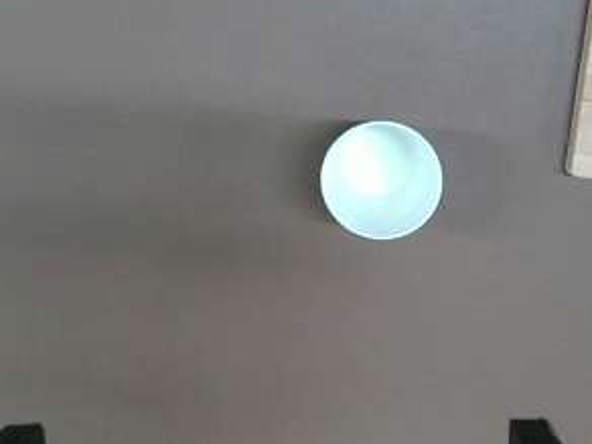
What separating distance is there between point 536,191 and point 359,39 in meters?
0.172

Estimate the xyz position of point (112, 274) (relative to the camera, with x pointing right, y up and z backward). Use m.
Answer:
(-0.139, -0.039, -0.608)

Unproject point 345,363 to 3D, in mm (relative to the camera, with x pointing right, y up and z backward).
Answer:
(39, -108, -614)

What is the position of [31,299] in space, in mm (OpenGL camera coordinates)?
(-202, -58, -617)

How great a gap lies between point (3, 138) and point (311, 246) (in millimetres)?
243

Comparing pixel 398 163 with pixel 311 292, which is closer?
pixel 398 163

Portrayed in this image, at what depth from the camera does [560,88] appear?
1.816 ft

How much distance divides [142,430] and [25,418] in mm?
93

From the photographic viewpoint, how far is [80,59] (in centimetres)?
57.1

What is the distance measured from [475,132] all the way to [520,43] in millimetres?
72

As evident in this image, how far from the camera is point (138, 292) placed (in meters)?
0.610

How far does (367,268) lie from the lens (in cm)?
59.5

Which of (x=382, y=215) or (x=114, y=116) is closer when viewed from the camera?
(x=382, y=215)

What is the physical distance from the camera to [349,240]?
0.591 metres

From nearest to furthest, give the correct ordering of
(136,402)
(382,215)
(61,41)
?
(382,215) < (61,41) < (136,402)

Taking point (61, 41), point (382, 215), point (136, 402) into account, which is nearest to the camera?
point (382, 215)

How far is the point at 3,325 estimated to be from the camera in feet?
2.047

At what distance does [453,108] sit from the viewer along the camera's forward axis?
0.563 m

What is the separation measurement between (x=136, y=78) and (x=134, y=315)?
181mm

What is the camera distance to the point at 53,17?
56.5 cm

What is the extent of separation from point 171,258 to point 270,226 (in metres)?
0.080

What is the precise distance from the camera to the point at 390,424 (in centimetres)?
62.4
